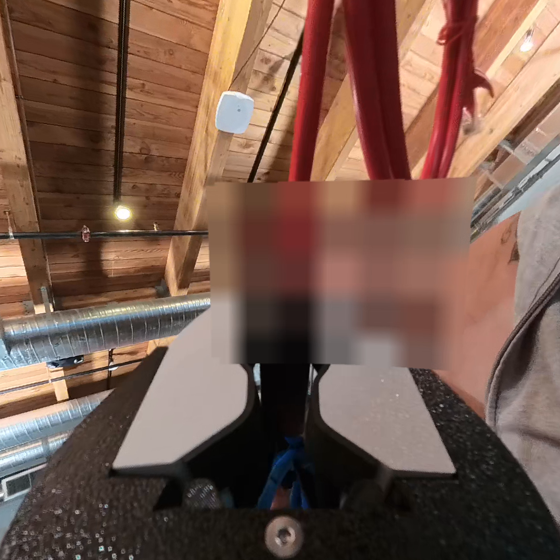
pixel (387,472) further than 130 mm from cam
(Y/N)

N.

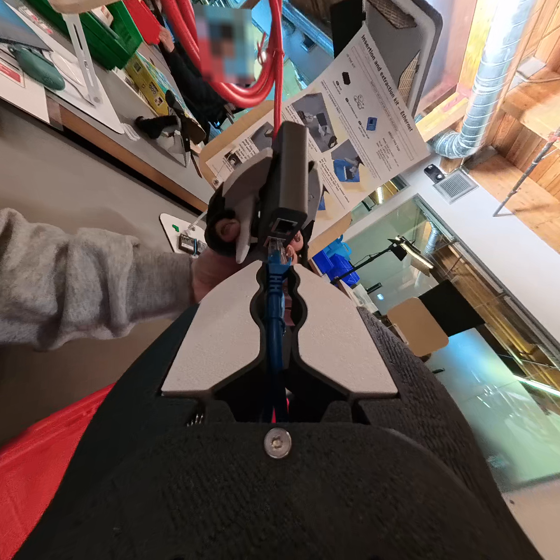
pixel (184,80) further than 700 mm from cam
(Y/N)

Y.

